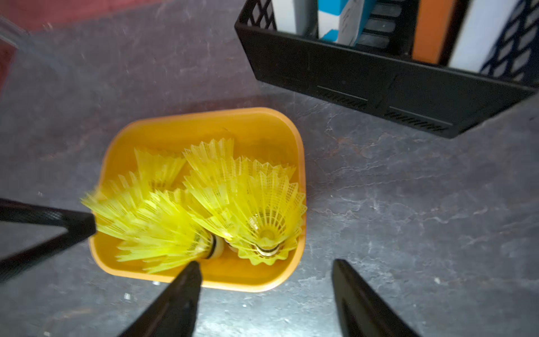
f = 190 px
the orange-yellow plastic storage box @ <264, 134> sideways distance from gripper: left 0.3 cm
remaining fingertip advance to the orange-yellow plastic storage box: 16.3 cm
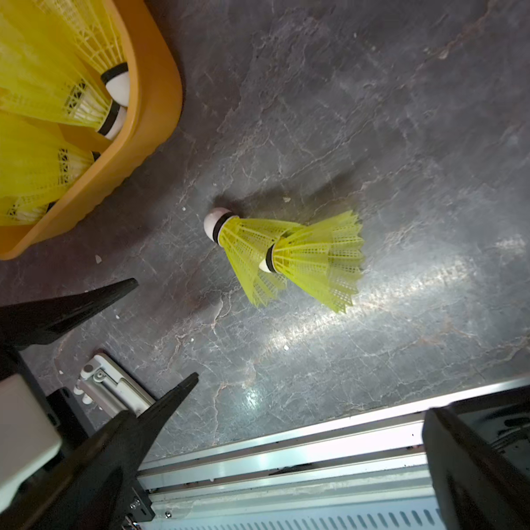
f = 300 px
the shuttlecock @ <246, 238> sideways distance from gripper: left 2.6 cm
remaining fingertip advance to the shuttlecock @ <246, 238>: 13.7 cm
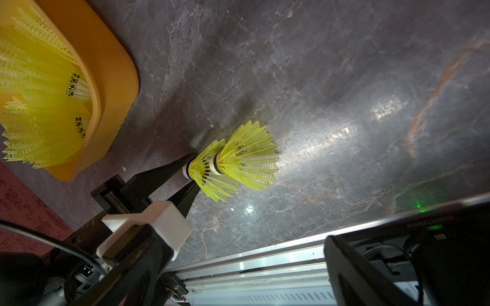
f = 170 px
the shuttlecock @ <218, 186> sideways distance from gripper: left 3.3 cm
remaining fingertip advance to the shuttlecock @ <218, 186>: 12.4 cm
